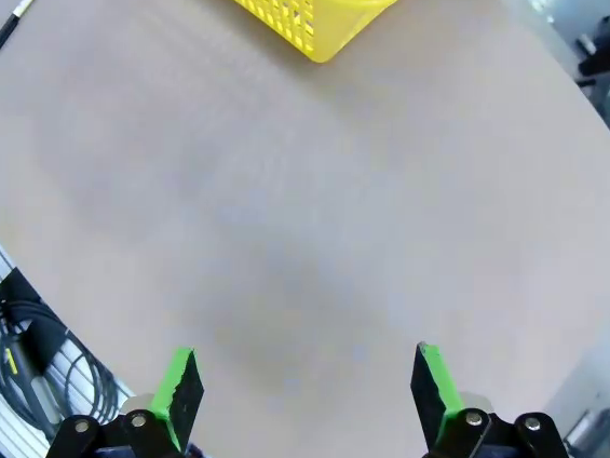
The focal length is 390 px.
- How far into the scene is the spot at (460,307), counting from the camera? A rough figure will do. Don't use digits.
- three hundred sixty-eight millimetres
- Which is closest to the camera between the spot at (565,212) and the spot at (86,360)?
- the spot at (565,212)
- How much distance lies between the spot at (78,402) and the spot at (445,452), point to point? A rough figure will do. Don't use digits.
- five hundred eighty-four millimetres
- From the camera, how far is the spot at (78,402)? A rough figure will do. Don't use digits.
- four hundred seventy-nine millimetres
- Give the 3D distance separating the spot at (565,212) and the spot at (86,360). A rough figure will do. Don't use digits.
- six hundred forty-four millimetres
